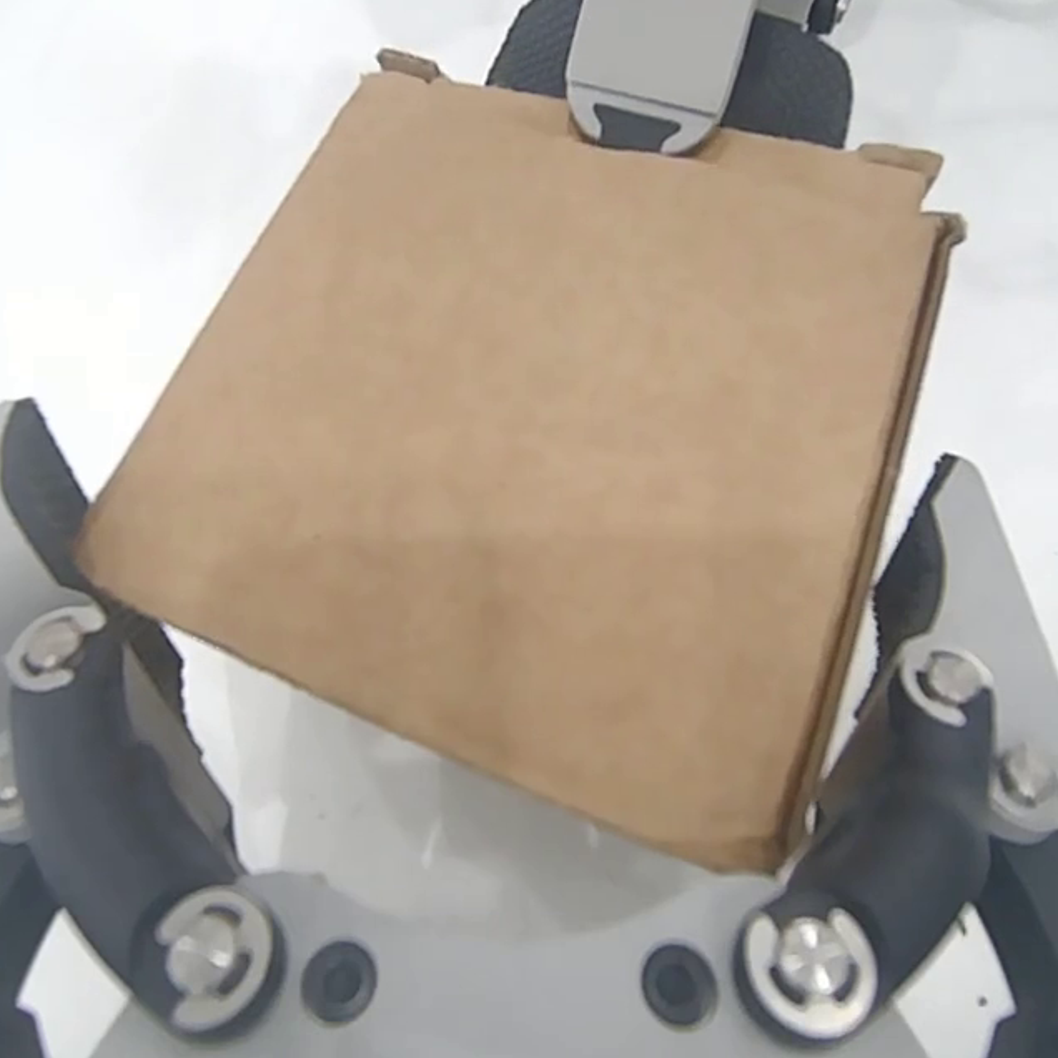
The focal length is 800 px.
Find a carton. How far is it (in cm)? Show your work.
Location: (534, 499)
Edge pixels: (193, 342), (883, 527)
Apparent size = sqrt((883 - 193)**2 + (527 - 342)**2) = 714 px
True size ~ 8.3 cm
Depth = focal length * true size / apparent size = 800 * 8.3 / 714 = 9.3 cm
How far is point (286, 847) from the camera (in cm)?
14.6
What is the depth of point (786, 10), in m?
0.151
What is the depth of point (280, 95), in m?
0.224
